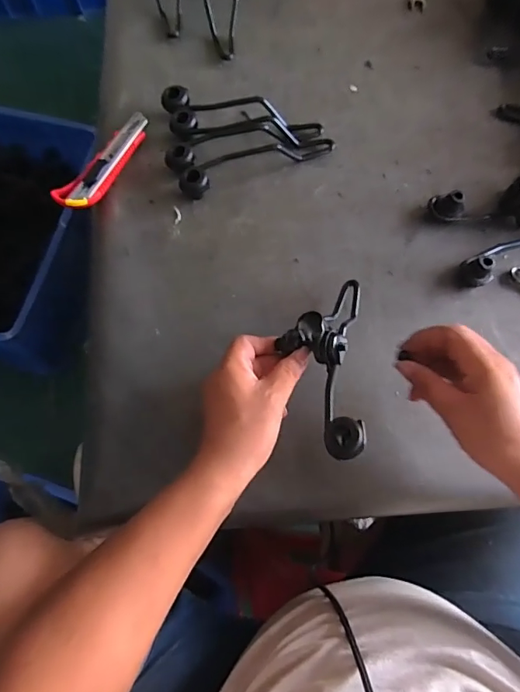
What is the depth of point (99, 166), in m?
0.521
